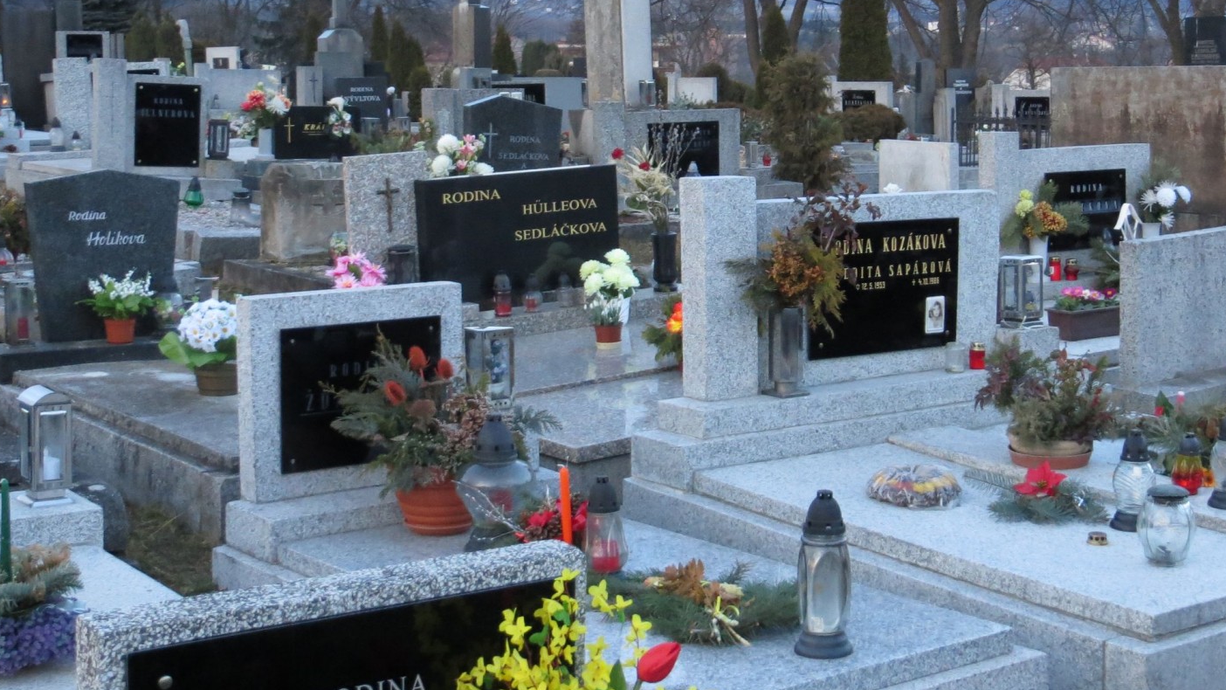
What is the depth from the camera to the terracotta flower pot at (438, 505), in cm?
707.4
